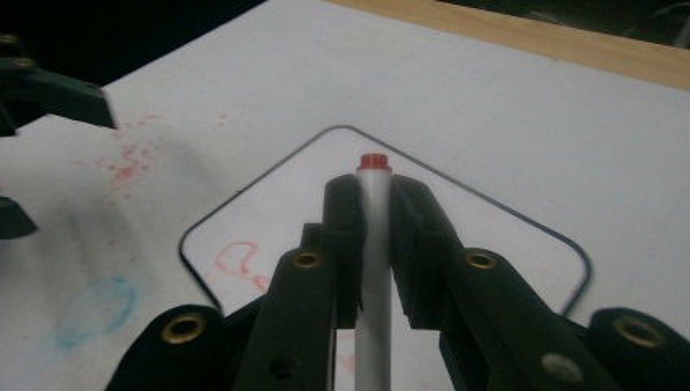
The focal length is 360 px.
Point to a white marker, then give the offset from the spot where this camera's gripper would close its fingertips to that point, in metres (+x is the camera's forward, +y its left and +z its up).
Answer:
[375, 202], offset (-0.014, 0.000, 0.004)

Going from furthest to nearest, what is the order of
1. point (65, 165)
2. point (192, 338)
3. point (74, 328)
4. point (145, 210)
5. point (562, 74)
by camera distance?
point (65, 165)
point (562, 74)
point (145, 210)
point (74, 328)
point (192, 338)

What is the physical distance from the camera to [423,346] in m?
0.169

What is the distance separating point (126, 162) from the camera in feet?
1.024

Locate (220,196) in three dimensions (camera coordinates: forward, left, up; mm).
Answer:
(265, 93, -1)

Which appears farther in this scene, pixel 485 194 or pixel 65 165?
pixel 65 165

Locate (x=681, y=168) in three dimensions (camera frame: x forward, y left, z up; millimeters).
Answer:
(215, -206, 16)

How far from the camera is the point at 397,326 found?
6.98 inches

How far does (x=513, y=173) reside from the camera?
234mm

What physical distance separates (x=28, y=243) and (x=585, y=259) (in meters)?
0.374

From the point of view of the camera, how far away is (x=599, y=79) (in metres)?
0.282

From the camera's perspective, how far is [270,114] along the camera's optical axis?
0.323 m

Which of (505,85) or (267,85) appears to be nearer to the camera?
(505,85)

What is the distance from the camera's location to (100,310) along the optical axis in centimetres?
21.7

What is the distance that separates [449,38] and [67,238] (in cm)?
38.3

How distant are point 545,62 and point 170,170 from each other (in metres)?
0.336

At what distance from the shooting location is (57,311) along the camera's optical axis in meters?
0.222

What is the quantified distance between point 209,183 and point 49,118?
0.254m
